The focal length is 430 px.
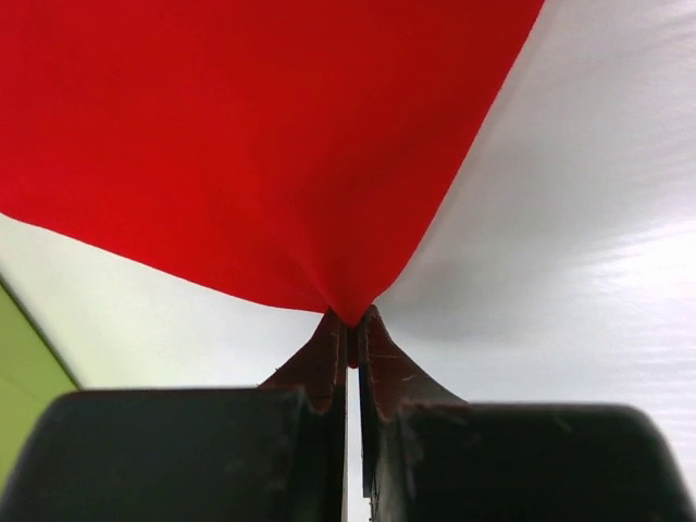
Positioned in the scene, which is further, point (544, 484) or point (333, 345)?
point (333, 345)

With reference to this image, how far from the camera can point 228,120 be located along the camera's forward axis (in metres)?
0.13

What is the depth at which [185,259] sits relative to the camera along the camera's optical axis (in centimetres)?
16.1

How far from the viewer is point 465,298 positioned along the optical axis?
13.1 cm

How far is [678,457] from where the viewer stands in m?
0.13

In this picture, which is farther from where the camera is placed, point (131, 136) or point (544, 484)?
point (131, 136)

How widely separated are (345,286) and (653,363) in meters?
0.09

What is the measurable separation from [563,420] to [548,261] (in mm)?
91

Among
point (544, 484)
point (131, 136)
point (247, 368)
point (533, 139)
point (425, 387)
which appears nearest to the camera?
point (544, 484)

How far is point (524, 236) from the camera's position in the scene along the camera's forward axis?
11.5cm

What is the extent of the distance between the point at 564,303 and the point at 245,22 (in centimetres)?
11.7

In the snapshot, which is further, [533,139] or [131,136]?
[131,136]

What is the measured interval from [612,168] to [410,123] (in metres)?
0.05

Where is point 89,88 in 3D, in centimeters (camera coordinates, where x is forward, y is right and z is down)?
(13.5, -8.5, -5.6)

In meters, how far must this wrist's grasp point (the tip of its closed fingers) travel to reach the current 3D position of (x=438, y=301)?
0.03

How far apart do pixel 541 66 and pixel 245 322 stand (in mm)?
139

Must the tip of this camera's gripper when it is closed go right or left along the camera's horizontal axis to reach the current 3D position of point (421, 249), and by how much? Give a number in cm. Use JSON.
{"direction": "right", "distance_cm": 2.0}

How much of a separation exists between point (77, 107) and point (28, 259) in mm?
129

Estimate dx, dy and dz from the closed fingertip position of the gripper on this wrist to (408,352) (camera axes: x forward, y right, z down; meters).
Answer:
(0.002, 0.019, 0.013)

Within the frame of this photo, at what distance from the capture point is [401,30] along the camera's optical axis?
100 millimetres

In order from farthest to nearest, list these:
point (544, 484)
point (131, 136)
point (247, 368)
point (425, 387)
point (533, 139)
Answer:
point (247, 368)
point (131, 136)
point (533, 139)
point (425, 387)
point (544, 484)

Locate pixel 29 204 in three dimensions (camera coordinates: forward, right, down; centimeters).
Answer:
(16.8, -12.9, -2.3)

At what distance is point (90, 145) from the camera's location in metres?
0.15

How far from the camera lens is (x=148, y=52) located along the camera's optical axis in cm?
12.4

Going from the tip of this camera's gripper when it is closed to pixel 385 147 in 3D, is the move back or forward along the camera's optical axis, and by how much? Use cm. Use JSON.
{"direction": "back", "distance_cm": 3.3}

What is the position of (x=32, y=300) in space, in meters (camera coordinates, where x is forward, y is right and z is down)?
(0.246, -0.189, 0.023)

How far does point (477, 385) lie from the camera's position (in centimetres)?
14.6
